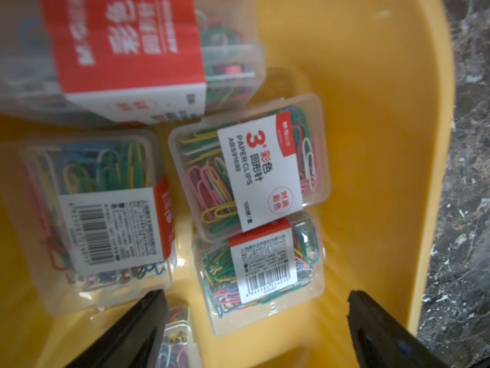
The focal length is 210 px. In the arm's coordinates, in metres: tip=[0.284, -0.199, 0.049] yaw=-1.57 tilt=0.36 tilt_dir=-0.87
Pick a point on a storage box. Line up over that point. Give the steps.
Storage box: pixel (409, 166)
Spot straight below the gripper: (251, 286)
Gap right in the picture ≈ 0.051 m
Gap up in the picture ≈ 0.060 m
Picture right, in the arm's axes = (cos(yaw), sin(yaw)) = (cos(-1.57), sin(-1.57)) = (0.001, -1.000)
Picture up, in the arm's axes = (-sin(yaw), cos(yaw)) = (1.000, 0.001)
Move = gap right · picture right + gap up · picture up = 0.051 · (0.001, -1.000) + 0.060 · (1.000, 0.001) = (0.060, -0.051) m
Target = tip + move = (0.284, -0.199) + (0.060, -0.051) = (0.344, -0.250) m
Distance to move = √(0.060² + (-0.051)²) = 0.079 m
Lined up before moving (within 0.02 m)? 0.079 ≥ 0.02, so no
